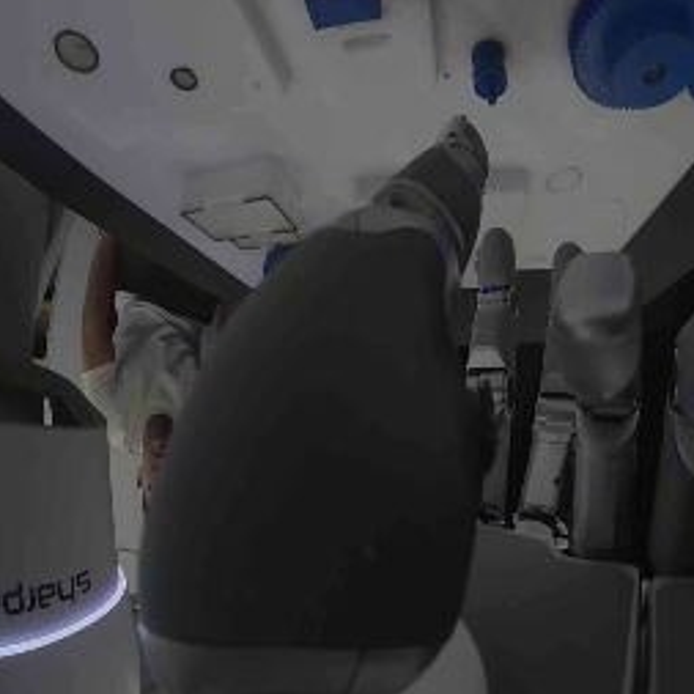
Question: What's the depth of the spot at pixel <160, 357> in this frame?
[A] 122.8 cm
[B] 56.2 cm
[C] 25.7 cm
[D] 11.7 cm
Answer: A

Question: What's the depth of the spot at pixel <569, 111> in this frame?
[A] 22.5 cm
[B] 37.0 cm
[C] 13.7 cm
Answer: C

Question: What's the depth of the spot at pixel <283, 80> in this frame?
[A] 21.1 cm
[B] 14.3 cm
[C] 46.0 cm
[D] 31.2 cm
Answer: B

Question: What's the depth of the spot at pixel <119, 207> in this frame?
[A] 12.8 cm
[B] 26.3 cm
[C] 110.0 cm
[D] 53.8 cm
Answer: B

Question: What's the depth of the spot at pixel <212, 108> in this frame?
[A] 7.1 cm
[B] 15.5 cm
[C] 34.1 cm
[D] 74.9 cm
Answer: B

Question: What's the depth of the spot at pixel <665, 75> in this frame?
[A] 8.5 cm
[B] 4.5 cm
Answer: A

Question: Range to the spot at pixel <681, 138>?
[A] 27.0 cm
[B] 6.1 cm
[C] 12.9 cm
[D] 56.8 cm
Answer: C

